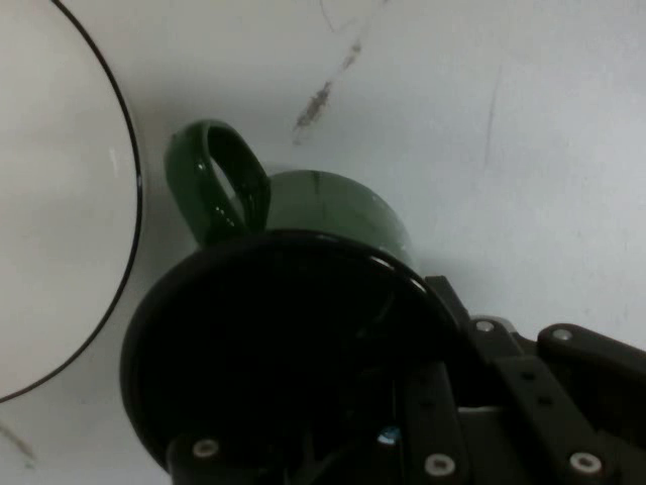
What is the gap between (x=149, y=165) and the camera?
0.838 ft

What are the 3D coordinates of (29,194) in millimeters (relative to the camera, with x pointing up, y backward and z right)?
(20, -259, -123)

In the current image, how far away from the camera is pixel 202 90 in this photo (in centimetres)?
25.0

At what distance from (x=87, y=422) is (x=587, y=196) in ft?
0.767

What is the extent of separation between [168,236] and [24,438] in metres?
0.116

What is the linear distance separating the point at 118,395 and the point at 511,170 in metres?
0.193

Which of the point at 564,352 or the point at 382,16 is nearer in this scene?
the point at 564,352

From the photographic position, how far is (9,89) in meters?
0.252

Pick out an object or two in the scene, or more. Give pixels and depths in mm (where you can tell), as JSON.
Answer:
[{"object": "dark green mug", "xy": [333, 207]}, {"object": "white plate", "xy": [61, 202], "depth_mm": 258}]

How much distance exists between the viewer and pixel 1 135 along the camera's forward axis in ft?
0.840

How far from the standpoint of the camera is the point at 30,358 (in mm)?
272

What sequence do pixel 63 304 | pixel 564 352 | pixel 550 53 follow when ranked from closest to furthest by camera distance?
pixel 564 352 → pixel 550 53 → pixel 63 304

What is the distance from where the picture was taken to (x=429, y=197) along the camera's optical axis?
248 mm

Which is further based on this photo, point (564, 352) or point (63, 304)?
point (63, 304)

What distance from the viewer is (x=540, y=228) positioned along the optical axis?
0.808ft

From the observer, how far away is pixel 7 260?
0.865 feet

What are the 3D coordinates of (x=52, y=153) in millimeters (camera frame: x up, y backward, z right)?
(37, -255, -112)

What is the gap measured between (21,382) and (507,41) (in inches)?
9.87
